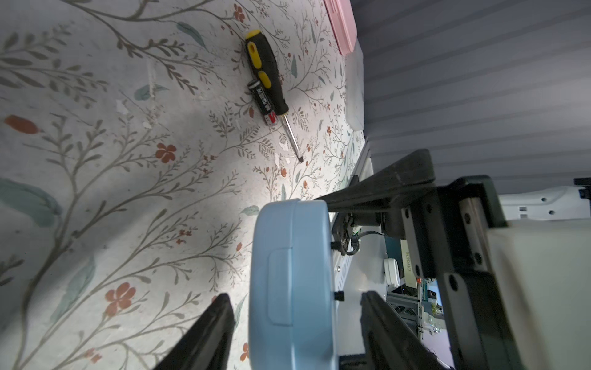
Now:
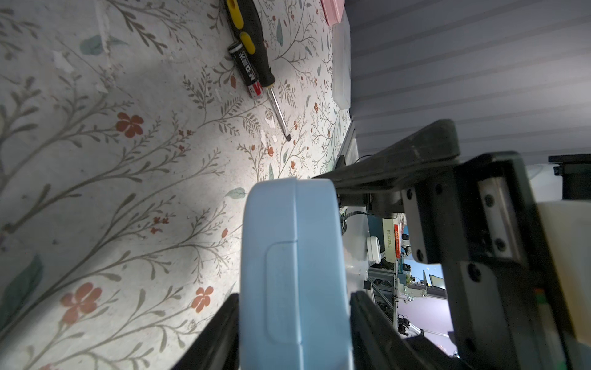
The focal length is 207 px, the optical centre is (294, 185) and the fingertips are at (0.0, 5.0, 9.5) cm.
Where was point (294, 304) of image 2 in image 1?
[288, 294]
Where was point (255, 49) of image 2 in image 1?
[271, 84]
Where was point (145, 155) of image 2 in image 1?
[176, 177]
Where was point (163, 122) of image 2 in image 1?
[192, 150]
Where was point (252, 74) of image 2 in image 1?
[268, 105]
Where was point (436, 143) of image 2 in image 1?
[414, 169]
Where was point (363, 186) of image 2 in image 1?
[362, 206]
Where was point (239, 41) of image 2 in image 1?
[257, 78]
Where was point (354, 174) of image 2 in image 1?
[348, 195]
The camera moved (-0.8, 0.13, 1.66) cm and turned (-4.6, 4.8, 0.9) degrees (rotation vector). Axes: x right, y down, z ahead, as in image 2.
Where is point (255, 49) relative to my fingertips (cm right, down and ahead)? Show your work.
Match in image 1: (271, 84)
Lens distortion: small
With the camera's turn undone = (271, 84) rotated by (4.6, -4.8, -0.9) degrees = (250, 61)
Shift in y = 61 - 49 = 12 px
Pixels from centre = 61 - 185 = -124 px
Depth = (focal length · move down - pixels from centre · move ahead) / shift = (207 · 0.13 - (-124) · 1.66) / 12 = (26.91 - (-205.84)) / 12 = 232.75 / 12 = 19.4 cm
Right of the camera ≈ -3.7 cm
Down from the camera ≈ -11.9 cm
From the fingertips = (right, down, depth) - fingertips = (-3.7, -11.9, 19.4) - (0.0, 5.0, 9.5) = (-3.7, -16.9, 9.9) cm
Would closing now pinch that exact spot? no
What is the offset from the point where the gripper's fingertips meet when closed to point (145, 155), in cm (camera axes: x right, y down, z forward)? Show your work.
Match in image 1: (176, 177)
Lens distortion: small
With the camera's turn undone = (176, 177) rotated by (4.6, -4.8, -0.9) degrees = (151, 161)
Shift in x = 151 - 145 = 6 px, too small to triangulate
Depth ≈ 12.4 cm
Right of the camera = (x - centre x) · depth / focal length = (145 - 294) · 12.4 / 207 = -8.9 cm
Down from the camera = (y - centre y) · depth / focal length = (155 - 185) · 12.4 / 207 = -1.8 cm
From the fingertips = (right, down, depth) - fingertips = (-8.9, -1.8, 12.4) - (0.0, 5.0, 9.5) = (-8.9, -6.8, 2.9) cm
Would closing now pinch that exact spot? no
